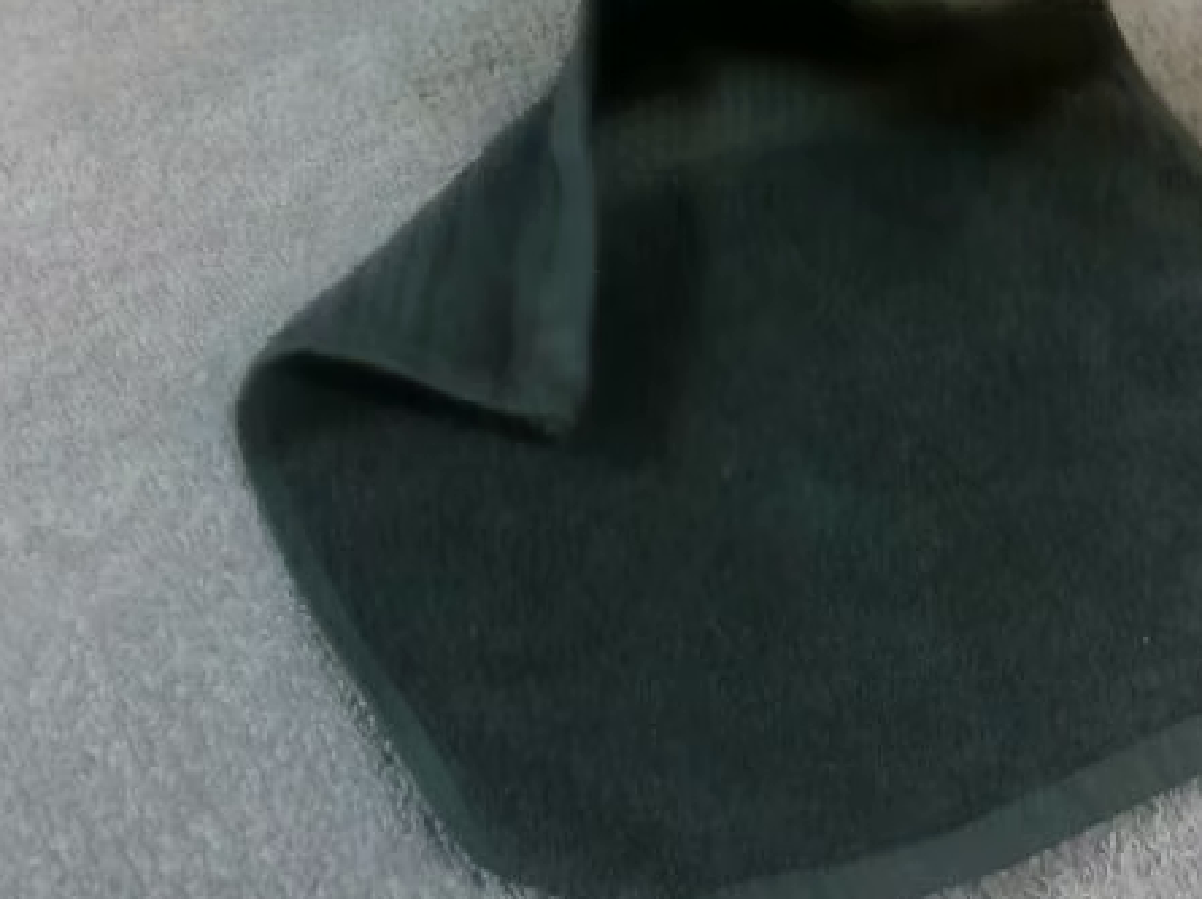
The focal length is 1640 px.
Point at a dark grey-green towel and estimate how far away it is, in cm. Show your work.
Location: (835, 471)
Edge pixels: (552, 95), (1083, 827)
Size in pixels = √((1083 - 552)² + (827 - 95)²) = 904 px
True size ≈ 24.3 cm
Depth = focal length · true size / size in pixels = 1640 · 24.3 / 904 = 44.1 cm
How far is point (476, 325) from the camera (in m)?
0.433
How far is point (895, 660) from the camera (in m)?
0.420
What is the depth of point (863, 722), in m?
0.413
